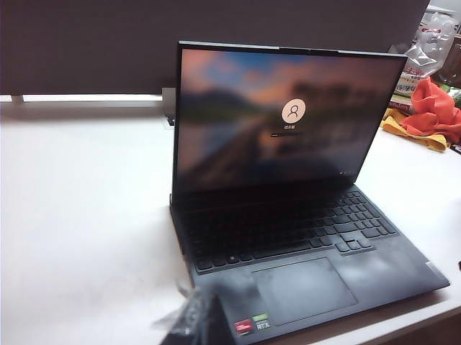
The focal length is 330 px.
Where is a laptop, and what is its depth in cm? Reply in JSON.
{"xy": [282, 238], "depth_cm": 48.9}
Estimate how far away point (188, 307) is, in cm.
39.8
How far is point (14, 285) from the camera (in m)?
0.391
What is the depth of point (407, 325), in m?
0.421
